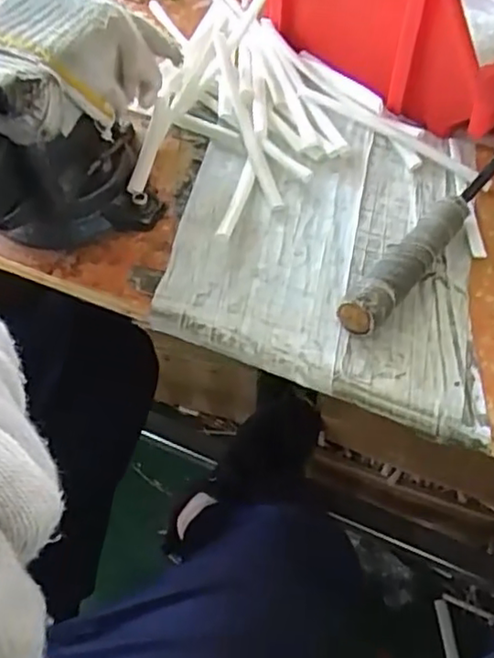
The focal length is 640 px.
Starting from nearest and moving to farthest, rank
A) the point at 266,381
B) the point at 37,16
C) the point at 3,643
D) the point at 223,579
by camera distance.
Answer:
the point at 3,643 → the point at 37,16 → the point at 223,579 → the point at 266,381

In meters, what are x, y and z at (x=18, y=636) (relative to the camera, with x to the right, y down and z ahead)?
(-0.058, 0.078, 0.163)

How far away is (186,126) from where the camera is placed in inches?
20.31

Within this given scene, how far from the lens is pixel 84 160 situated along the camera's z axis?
43.3cm

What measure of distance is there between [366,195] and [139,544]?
888mm

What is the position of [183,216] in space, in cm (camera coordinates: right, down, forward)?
(-4.5, -8.0, 46.5)

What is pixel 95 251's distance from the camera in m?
0.444

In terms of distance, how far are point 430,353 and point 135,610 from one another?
27.8cm

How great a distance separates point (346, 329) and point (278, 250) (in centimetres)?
8.4

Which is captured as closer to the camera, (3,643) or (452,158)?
(3,643)

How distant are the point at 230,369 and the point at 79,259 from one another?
0.676 meters

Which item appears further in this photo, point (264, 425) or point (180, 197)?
point (264, 425)

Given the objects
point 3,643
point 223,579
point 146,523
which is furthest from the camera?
point 146,523

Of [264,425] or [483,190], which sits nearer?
[483,190]

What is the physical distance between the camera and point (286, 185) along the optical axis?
1.578 ft

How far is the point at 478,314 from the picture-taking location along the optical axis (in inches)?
16.03

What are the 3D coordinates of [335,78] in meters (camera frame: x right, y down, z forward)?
(0.073, -0.207, 0.535)

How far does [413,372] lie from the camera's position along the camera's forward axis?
37.8cm

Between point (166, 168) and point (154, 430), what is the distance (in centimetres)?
65.4

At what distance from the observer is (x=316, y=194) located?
47.4 centimetres

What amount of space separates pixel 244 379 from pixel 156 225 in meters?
0.693

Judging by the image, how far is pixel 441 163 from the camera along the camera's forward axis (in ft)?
1.572

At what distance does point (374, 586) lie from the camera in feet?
3.516
